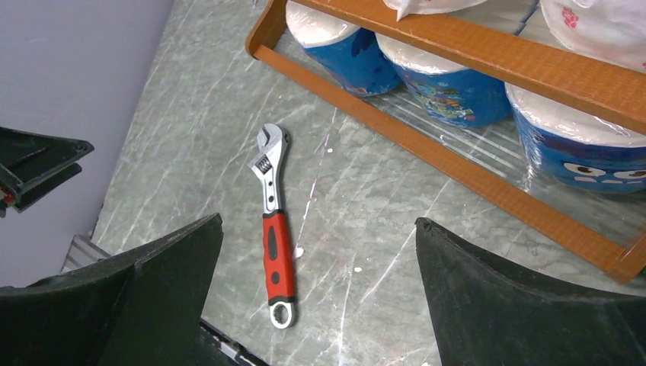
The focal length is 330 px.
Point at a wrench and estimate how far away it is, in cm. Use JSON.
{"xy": [274, 221], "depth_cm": 39.9}
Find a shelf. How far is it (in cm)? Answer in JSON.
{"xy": [487, 52], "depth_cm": 16.4}
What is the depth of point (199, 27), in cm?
63.2
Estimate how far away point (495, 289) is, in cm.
7.5
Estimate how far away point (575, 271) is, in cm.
25.0
